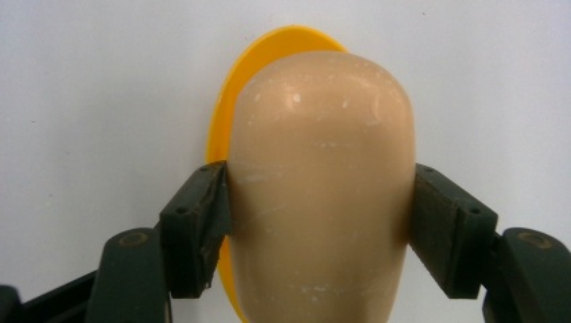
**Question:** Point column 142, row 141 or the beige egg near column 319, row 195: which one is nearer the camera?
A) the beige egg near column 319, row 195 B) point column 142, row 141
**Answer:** A

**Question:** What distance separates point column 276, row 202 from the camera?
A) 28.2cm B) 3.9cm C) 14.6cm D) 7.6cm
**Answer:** D

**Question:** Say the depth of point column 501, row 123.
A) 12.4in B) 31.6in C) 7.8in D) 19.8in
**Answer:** C

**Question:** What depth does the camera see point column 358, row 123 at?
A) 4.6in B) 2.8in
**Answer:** B

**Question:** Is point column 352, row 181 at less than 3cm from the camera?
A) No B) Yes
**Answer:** A

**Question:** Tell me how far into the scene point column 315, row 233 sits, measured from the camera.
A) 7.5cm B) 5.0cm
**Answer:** A

